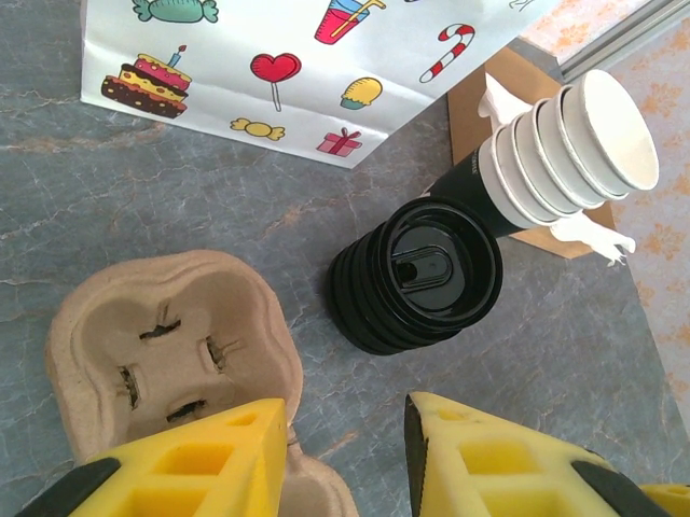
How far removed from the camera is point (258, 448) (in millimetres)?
71

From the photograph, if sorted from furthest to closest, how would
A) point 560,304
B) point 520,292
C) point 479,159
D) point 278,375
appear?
point 560,304
point 520,292
point 479,159
point 278,375

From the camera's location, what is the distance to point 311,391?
0.29m

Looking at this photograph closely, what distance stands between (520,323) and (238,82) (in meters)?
0.36

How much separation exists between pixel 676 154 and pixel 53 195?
31.24 inches

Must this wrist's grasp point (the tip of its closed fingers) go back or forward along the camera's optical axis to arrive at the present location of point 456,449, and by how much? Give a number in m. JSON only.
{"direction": "back", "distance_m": 0.026}

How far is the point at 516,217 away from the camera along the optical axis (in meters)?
0.32

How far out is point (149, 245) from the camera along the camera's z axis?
0.874 ft

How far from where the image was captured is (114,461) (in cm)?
6.5

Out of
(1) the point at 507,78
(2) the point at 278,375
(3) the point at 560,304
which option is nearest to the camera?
(2) the point at 278,375

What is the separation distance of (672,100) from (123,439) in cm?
82.7

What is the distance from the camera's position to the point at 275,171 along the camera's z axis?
1.103 feet

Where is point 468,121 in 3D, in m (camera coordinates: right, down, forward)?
(0.139, -0.150, 0.458)

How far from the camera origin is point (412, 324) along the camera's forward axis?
0.874 feet

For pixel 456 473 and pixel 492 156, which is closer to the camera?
pixel 456 473

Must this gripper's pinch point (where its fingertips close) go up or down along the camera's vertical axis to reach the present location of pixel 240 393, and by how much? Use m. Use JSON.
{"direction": "down", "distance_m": 0.041}

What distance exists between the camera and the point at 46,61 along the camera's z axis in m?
0.27

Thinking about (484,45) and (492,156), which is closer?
(484,45)

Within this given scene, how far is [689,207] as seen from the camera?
62.2cm

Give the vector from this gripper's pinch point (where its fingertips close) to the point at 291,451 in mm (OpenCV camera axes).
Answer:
(-25, 61, 115)

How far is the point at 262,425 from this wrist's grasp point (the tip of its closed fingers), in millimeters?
24

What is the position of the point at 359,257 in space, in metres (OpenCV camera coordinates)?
(0.013, -0.001, 0.281)

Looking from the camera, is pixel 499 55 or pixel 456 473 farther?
pixel 499 55

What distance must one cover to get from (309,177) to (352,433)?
0.20m

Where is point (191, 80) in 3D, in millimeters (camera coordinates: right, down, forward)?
(-90, -109, 256)

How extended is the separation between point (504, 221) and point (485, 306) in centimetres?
8.4

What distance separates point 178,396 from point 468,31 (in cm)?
25.8
